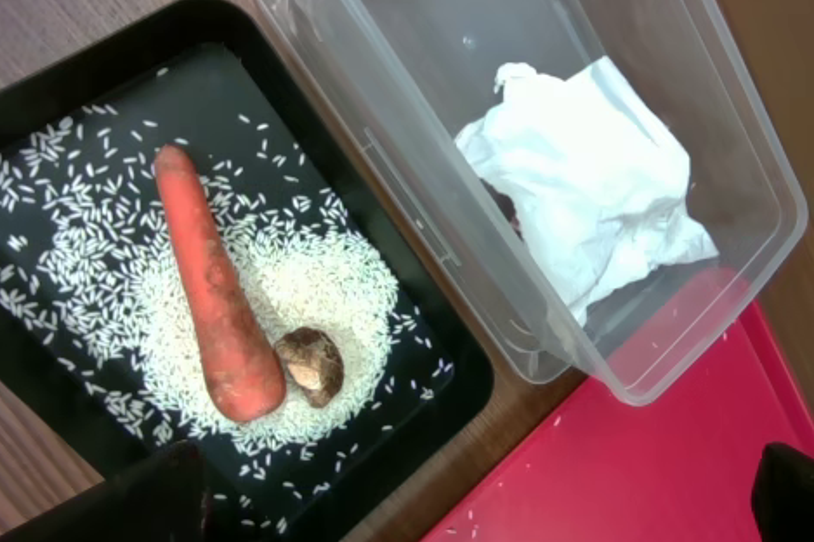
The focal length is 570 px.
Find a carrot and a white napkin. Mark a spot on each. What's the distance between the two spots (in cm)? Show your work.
Carrot: at (243, 372), depth ≈ 28.2 cm
White napkin: at (571, 148), depth ≈ 34.9 cm
Gap in the image plane ≈ 21.6 cm
Depth gap = 34.9 - 28.2 = 6.7 cm
Straight-line distance = √(gap in the image plane² + depth gap²) = √(21.6² + 6.7²) = 22.6 cm
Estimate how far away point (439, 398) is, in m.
0.37
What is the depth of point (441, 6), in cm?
35.4
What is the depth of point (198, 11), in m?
0.27
